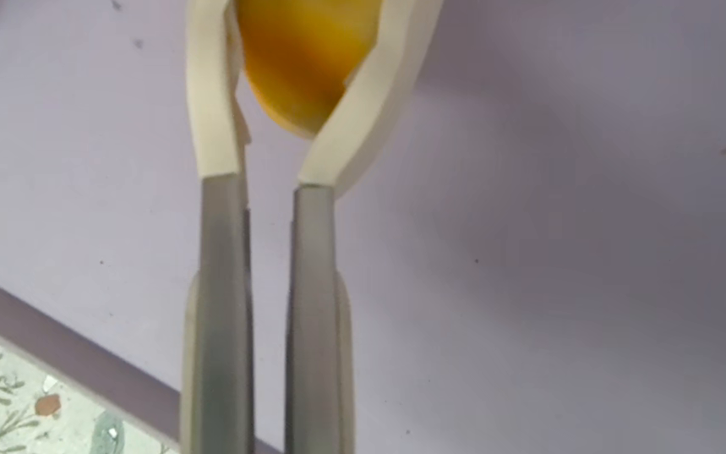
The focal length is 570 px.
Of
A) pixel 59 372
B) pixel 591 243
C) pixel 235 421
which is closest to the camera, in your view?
pixel 235 421

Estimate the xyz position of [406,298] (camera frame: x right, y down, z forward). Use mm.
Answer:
(12, 20, 183)

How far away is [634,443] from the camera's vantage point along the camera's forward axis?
187 millimetres

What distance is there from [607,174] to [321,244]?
0.125m

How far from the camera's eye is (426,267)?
0.602 ft

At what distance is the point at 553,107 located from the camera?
0.185 meters

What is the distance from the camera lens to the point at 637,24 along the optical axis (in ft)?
0.611

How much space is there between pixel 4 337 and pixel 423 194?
0.458 feet

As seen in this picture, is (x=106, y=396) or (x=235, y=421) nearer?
(x=235, y=421)

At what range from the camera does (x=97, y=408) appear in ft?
0.595

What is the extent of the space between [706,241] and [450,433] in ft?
0.305

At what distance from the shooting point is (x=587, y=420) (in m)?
0.186

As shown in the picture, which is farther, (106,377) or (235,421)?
(106,377)

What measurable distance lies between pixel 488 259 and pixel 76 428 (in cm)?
14.4

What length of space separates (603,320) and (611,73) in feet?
0.231

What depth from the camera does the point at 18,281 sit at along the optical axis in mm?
176

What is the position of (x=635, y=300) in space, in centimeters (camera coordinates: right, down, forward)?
(7.9, 2.0, 18.7)

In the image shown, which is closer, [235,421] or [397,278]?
[235,421]

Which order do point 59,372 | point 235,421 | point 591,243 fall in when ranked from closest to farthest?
point 235,421
point 59,372
point 591,243

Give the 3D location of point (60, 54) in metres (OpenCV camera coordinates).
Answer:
(-0.103, -0.055, 0.176)

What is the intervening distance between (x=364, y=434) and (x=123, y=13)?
0.493ft

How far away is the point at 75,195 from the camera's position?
0.177 m

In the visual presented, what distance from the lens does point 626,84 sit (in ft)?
0.611
